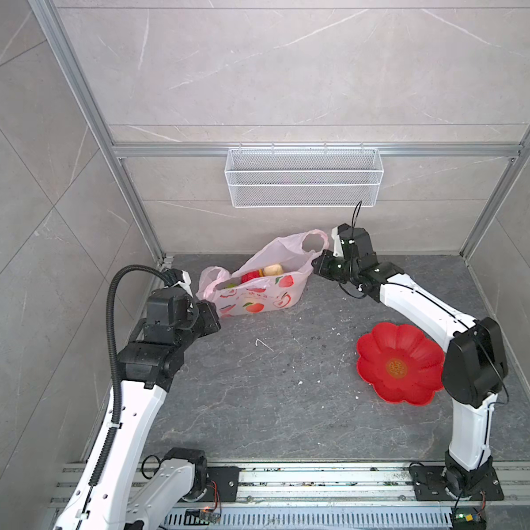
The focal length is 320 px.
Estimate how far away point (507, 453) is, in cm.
79.9
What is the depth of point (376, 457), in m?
0.792
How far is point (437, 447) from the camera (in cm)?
81.0
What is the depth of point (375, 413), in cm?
86.0
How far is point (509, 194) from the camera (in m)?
1.038
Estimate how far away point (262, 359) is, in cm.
95.6
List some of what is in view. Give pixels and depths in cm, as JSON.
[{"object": "white wire mesh basket", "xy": [322, 182], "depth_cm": 95.8}]
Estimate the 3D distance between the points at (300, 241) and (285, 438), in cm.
53.0
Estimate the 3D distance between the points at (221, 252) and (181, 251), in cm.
15.5
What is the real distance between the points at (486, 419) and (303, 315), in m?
0.595
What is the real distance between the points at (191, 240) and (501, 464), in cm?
117.4
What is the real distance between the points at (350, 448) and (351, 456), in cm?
1.8
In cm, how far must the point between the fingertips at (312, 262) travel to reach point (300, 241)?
8.1
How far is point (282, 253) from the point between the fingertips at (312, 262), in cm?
11.7
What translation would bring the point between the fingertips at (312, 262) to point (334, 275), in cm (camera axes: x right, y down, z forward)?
4.9, 3.9, -10.5
